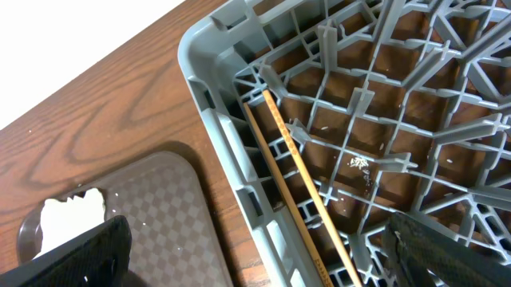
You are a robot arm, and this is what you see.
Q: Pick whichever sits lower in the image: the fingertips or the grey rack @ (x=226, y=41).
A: The fingertips
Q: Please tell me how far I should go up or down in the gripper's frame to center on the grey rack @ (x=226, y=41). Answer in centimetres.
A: 5.8cm up
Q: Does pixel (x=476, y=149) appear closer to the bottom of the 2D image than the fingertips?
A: No
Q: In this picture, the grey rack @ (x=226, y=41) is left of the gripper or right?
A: Left
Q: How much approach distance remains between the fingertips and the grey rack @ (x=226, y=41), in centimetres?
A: Roughly 17.6cm
